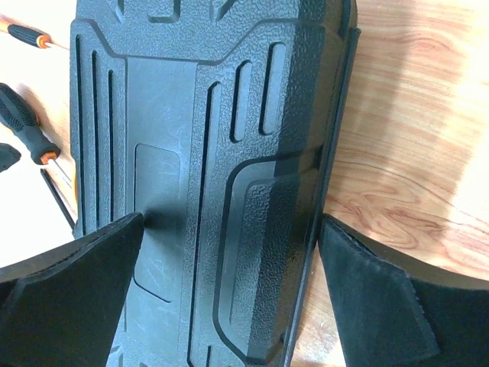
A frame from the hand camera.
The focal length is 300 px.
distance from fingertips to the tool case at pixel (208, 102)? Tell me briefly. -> The tool case sits 6.0 cm from the gripper's fingertips.
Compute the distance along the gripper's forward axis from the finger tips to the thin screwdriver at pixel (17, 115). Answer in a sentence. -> The forward distance from the fingertips along the approach axis to the thin screwdriver at pixel (17, 115) is 15.2 cm.
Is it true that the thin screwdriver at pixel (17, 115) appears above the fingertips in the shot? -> Yes.
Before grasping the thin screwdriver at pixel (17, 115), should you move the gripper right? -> No
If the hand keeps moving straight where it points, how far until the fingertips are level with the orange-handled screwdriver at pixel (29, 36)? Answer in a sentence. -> In the gripper's forward direction, the gap from the tips to the orange-handled screwdriver at pixel (29, 36) measures 18.9 cm.
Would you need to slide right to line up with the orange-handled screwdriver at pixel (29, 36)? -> No
